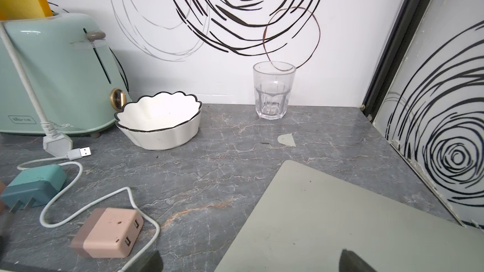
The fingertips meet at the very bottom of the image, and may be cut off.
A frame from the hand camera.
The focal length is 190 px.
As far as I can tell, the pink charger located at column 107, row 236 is 17.9 cm from the camera.
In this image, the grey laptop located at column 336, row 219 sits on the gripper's right.
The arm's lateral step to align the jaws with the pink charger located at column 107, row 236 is 13.9 cm left.
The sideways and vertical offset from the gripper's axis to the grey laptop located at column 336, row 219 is 9.4 cm right and 6.7 cm down.
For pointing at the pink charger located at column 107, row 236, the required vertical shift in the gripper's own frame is down.
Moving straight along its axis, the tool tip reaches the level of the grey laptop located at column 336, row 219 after 9.5 cm.
